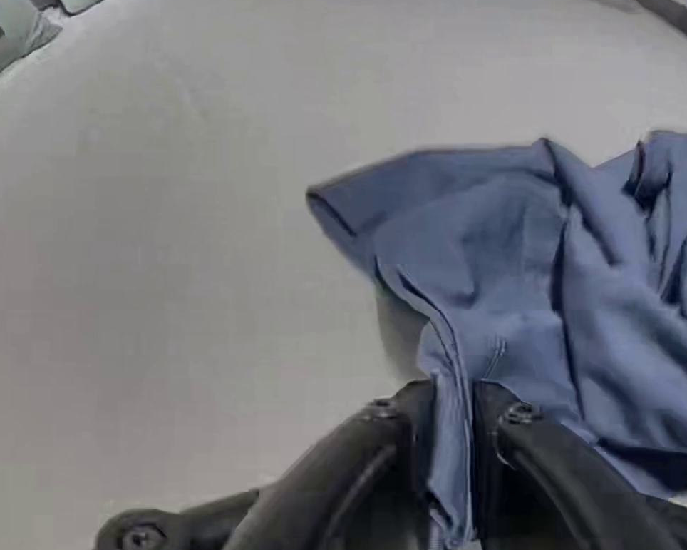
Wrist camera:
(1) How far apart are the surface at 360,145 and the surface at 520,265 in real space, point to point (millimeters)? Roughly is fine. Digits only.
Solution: 161
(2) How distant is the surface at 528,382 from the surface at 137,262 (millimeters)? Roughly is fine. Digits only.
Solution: 217
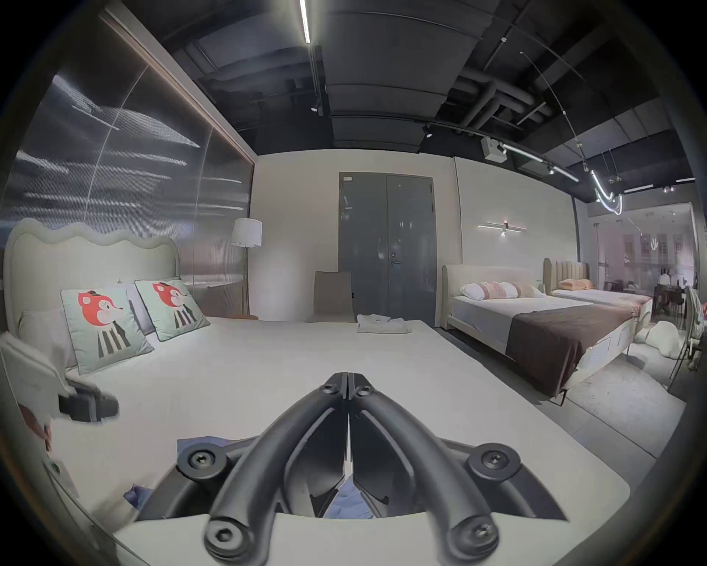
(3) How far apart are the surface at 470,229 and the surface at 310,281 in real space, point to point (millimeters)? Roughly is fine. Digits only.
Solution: 2574
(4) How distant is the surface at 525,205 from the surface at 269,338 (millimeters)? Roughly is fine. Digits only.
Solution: 4482
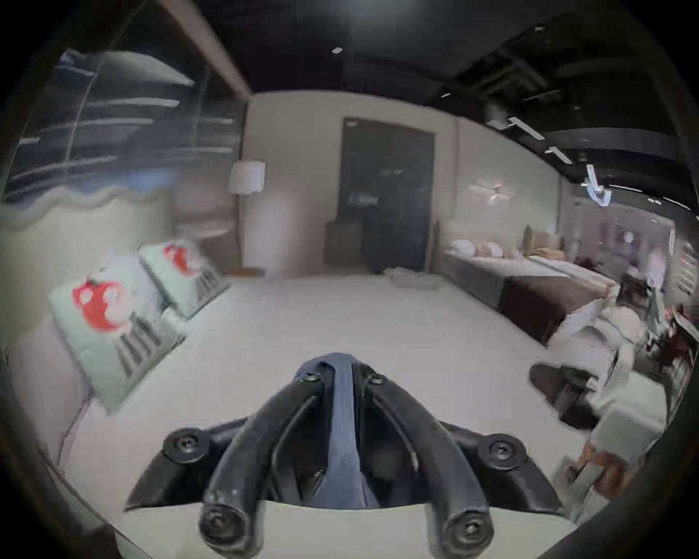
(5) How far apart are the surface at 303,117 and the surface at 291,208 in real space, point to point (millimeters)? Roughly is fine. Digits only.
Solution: 1345
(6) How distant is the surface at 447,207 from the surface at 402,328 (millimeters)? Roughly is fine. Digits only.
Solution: 2872
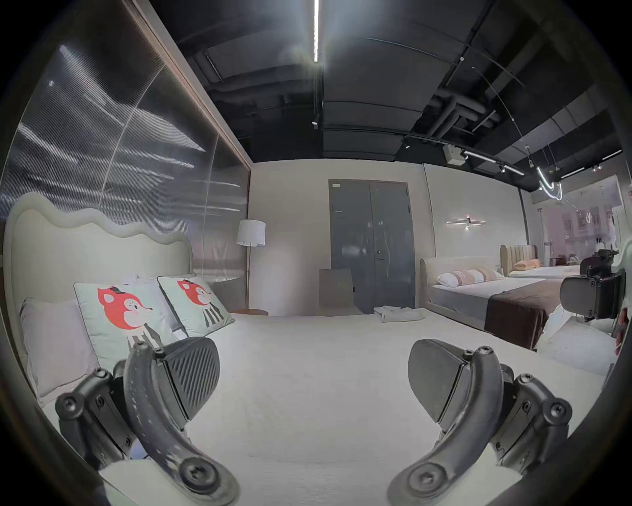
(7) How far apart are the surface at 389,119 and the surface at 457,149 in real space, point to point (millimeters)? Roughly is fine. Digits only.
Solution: 2228
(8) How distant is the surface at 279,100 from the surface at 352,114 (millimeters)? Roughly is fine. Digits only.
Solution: 1528
